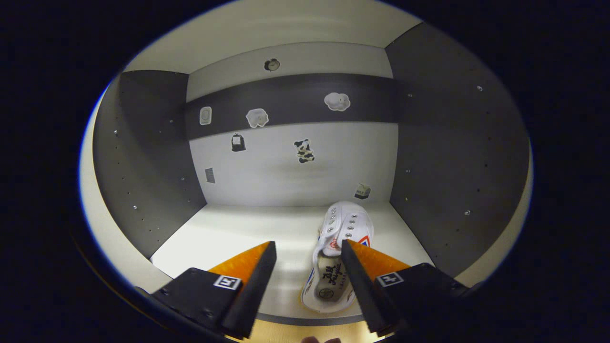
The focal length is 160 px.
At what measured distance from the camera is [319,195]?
34.3cm

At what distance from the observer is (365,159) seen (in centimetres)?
30.8

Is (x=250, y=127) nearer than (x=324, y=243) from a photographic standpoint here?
No

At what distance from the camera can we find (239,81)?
9.85 inches

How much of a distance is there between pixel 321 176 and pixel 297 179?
0.05 m

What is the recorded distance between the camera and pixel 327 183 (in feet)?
1.09

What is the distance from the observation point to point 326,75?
24.5cm

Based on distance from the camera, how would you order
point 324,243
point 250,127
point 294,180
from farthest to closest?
point 294,180, point 250,127, point 324,243

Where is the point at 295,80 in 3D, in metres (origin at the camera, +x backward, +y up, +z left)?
(-0.252, 0.215, 0.020)

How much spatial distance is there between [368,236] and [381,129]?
0.780 ft

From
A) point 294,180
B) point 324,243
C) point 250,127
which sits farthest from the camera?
point 294,180

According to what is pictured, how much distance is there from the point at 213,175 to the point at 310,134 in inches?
10.38

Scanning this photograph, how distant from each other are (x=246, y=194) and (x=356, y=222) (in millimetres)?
261

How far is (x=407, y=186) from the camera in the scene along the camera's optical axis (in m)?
0.26

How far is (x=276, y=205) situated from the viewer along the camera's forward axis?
0.36 metres

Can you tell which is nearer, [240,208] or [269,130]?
[269,130]

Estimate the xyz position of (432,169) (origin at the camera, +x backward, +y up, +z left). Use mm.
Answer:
(-177, 10, -196)

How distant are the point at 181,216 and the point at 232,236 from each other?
6.14 inches

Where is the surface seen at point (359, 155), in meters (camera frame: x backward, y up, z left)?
(-0.305, 0.047, -0.113)

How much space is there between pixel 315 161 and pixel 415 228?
0.829ft

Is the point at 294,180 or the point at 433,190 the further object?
the point at 294,180

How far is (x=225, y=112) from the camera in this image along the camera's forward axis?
0.28 metres

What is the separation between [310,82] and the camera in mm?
252
